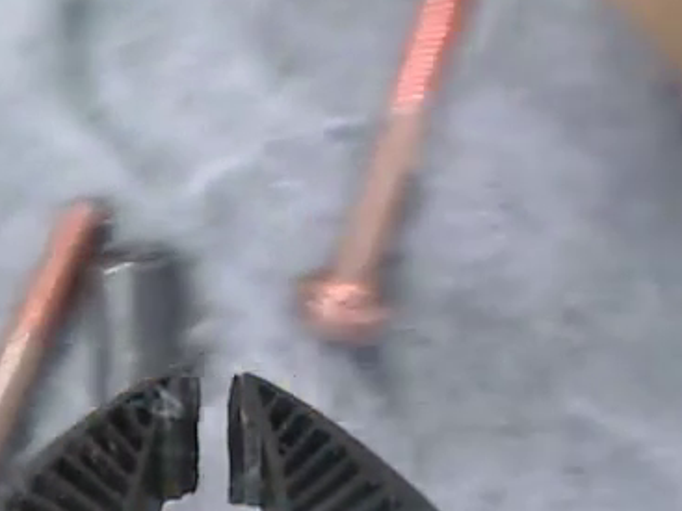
range offset point (69, 309) behind point (331, 502) (cm) = 6.4
point (342, 23) z distance from camera (cm) = 16.6
point (329, 199) depth estimate (cm) = 16.9
camera range to point (651, 298) (cm) = 18.0
estimated depth of point (285, 26) (cm) = 16.4
point (593, 422) depth value (cm) = 18.3
